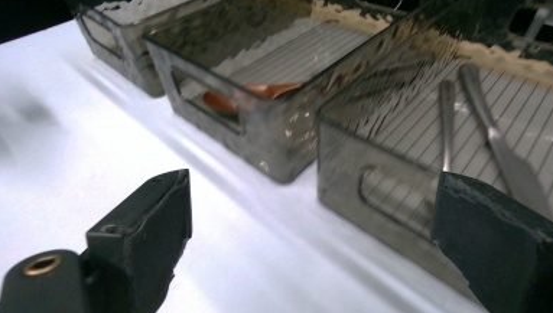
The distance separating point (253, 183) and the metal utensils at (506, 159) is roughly 186 millimetres.
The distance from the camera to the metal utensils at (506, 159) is 226 millimetres.
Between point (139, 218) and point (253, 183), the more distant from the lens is point (253, 183).
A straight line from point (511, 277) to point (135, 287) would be 78 millimetres long.
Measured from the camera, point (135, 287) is 62 millimetres away.
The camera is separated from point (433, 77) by 309 millimetres.
